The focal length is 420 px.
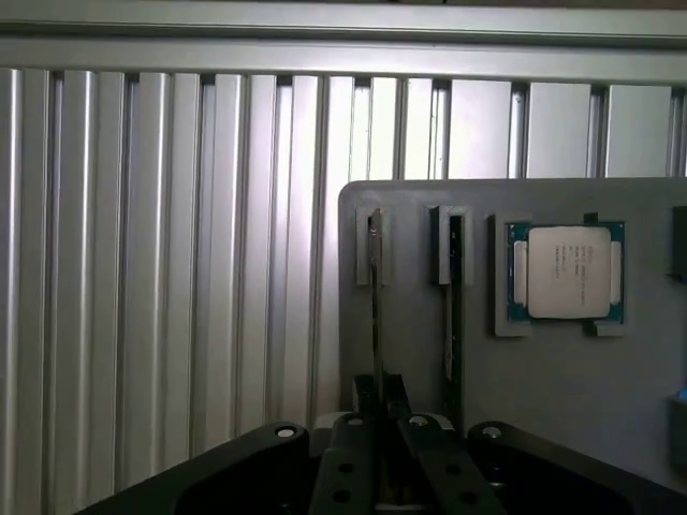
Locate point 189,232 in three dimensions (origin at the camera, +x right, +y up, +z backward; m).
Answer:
(-0.079, 0.016, -0.219)

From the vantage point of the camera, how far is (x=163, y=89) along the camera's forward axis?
218 millimetres

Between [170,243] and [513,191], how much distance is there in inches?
6.90

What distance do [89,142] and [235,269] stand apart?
4.03 inches

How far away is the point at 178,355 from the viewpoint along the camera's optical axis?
0.719 feet

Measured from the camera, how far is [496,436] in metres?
0.100

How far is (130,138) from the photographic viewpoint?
221 millimetres

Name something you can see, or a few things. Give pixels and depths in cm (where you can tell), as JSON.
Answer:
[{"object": "processor chip", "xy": [566, 271], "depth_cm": 19.1}, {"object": "ram", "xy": [375, 300]}]

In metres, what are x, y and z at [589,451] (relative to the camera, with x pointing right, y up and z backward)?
(0.122, -0.093, -0.206)

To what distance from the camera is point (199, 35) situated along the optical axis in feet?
0.716

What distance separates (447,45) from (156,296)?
197 millimetres

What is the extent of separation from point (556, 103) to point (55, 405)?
303 mm

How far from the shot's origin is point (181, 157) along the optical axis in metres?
0.218

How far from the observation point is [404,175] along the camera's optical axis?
0.214 metres

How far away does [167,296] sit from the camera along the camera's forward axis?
219mm
